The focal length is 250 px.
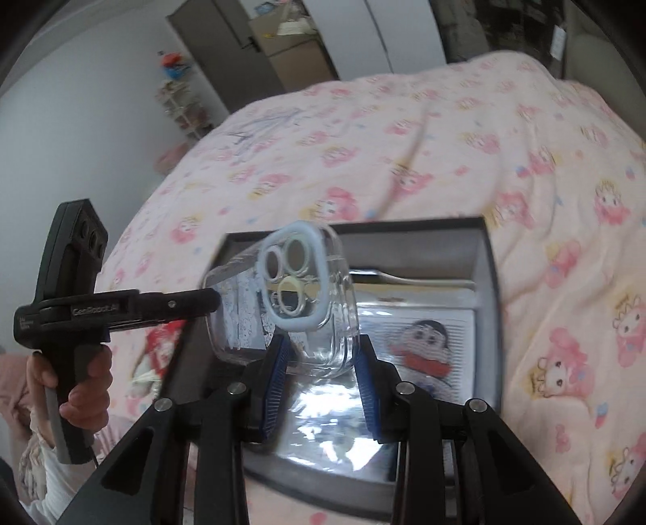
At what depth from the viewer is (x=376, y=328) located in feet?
0.77

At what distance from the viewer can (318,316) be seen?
0.11m

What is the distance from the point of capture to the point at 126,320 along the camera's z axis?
0.342 feet

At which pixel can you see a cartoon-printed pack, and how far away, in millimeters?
(423, 335), 212 millimeters

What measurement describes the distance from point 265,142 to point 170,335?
0.63 m

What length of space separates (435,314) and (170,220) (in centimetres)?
65.3

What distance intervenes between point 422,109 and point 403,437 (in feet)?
2.24

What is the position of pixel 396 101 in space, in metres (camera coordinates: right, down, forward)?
(0.219, -0.508, 0.565)

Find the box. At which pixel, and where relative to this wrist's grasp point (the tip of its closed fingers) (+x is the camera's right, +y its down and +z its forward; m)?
(490,283), offset (0.133, -0.031, 0.034)

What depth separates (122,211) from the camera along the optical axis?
5.236 feet

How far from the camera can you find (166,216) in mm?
607

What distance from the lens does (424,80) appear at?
60.2cm

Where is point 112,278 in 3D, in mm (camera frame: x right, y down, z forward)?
(-701, 4, 618)

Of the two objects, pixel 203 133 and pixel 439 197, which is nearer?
pixel 439 197

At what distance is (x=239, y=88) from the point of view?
1997 millimetres

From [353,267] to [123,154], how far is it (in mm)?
2397

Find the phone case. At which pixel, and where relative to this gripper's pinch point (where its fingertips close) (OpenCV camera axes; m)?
[307,307], offset (-0.007, -0.022, -0.012)

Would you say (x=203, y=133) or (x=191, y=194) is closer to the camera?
(x=191, y=194)

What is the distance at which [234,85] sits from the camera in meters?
1.98

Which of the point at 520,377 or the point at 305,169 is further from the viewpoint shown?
the point at 305,169
